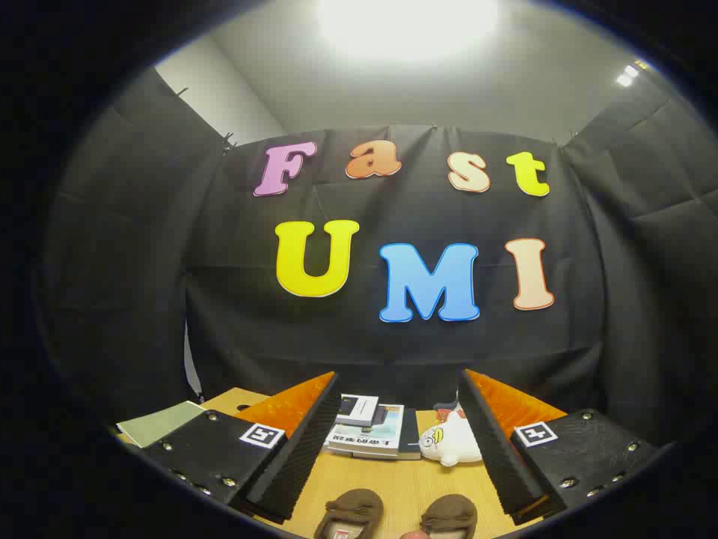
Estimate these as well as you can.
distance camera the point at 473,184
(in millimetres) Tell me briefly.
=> Looks like 836 mm.
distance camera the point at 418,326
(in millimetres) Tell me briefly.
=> Looks like 792 mm.
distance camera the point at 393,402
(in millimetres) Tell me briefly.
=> Looks like 751 mm.
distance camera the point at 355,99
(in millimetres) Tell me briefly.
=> Looks like 1606 mm.
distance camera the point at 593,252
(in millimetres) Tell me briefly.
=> Looks like 630 mm.
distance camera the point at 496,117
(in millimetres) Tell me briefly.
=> Looks like 1397 mm.
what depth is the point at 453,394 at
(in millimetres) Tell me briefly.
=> Estimated at 713 mm.
